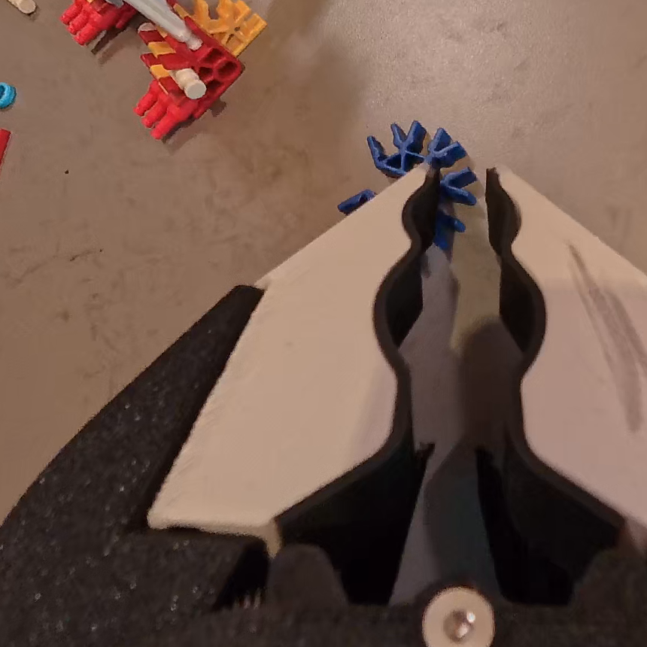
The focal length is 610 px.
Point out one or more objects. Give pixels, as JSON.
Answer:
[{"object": "blue snowflake connector", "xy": [414, 153]}]

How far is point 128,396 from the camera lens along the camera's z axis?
0.09 metres

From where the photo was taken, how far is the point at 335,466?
73mm

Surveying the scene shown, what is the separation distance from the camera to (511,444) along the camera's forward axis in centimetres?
7.5

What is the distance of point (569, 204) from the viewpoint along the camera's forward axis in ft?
0.45

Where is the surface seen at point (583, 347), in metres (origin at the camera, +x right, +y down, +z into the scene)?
(0.038, 0.003, 0.080)

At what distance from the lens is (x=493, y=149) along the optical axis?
0.489ft

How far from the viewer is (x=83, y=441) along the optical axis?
0.08 m

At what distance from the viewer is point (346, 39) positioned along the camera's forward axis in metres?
0.18

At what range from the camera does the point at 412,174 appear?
0.12 metres

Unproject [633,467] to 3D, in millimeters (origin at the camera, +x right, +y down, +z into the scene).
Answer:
(36, 16, 65)
